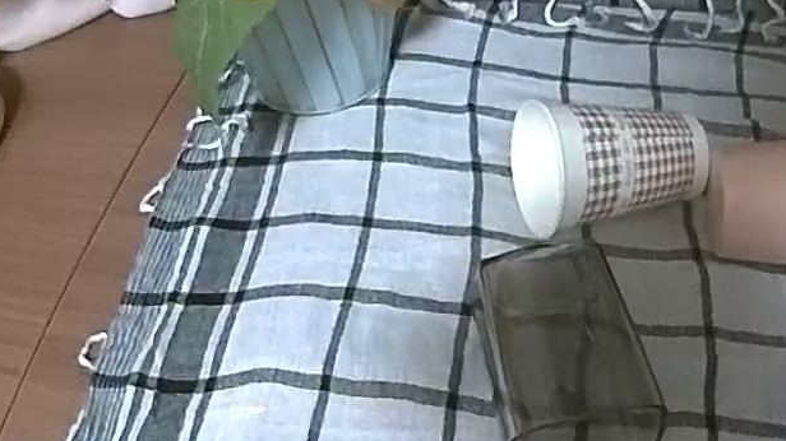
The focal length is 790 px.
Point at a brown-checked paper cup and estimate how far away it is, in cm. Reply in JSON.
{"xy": [582, 163], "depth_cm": 38.7}
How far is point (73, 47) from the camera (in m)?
0.581
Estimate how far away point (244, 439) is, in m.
0.349
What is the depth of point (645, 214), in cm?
44.2
